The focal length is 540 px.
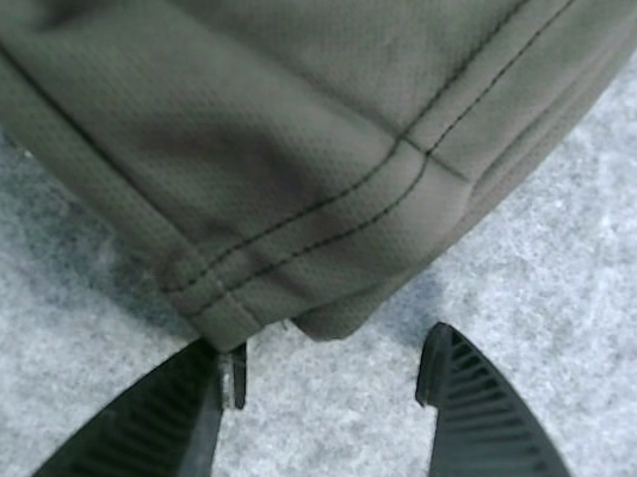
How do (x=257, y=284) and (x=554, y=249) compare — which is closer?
(x=257, y=284)

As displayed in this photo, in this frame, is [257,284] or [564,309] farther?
[564,309]

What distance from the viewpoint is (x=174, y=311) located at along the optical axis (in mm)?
123

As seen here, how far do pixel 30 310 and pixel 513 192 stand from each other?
0.111 m

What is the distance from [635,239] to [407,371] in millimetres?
59

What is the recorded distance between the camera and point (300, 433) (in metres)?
0.127

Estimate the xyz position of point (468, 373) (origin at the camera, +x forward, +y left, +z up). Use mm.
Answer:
(98, -27, -24)

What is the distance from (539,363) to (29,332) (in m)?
0.117

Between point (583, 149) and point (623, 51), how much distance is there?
0.021 m

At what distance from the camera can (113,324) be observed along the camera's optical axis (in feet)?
0.404

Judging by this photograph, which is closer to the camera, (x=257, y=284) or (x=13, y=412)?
(x=257, y=284)

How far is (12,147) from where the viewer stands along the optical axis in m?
0.114

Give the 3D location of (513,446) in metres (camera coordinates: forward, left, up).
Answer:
(0.083, -0.029, -0.031)

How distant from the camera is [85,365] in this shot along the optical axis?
124mm

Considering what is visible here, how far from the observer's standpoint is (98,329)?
0.123 metres

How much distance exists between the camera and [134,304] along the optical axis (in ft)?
0.403

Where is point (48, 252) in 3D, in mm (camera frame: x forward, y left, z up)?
(119, 60, -3)

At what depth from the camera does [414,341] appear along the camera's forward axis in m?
0.125

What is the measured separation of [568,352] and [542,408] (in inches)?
0.59

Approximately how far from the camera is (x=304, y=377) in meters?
0.124
